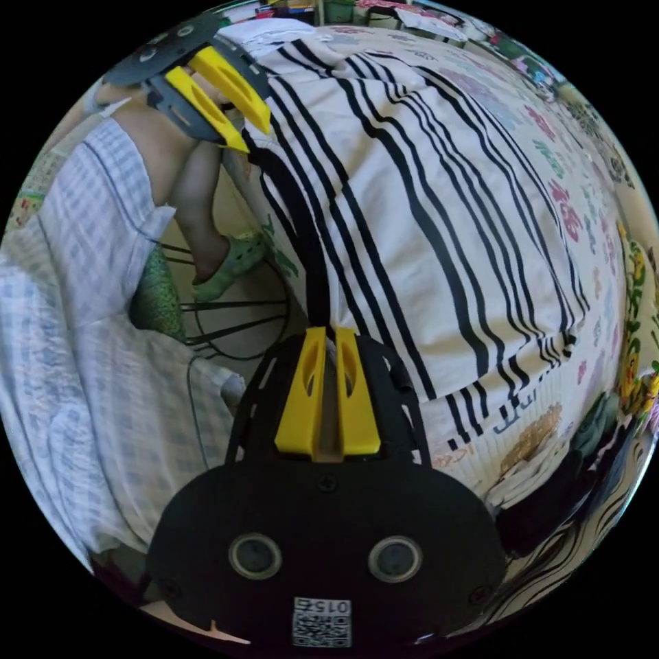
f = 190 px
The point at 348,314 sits fifteen centimetres from the camera.
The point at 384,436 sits six centimetres from the camera.
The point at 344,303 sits fifteen centimetres from the camera.
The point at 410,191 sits thirteen centimetres from the camera.
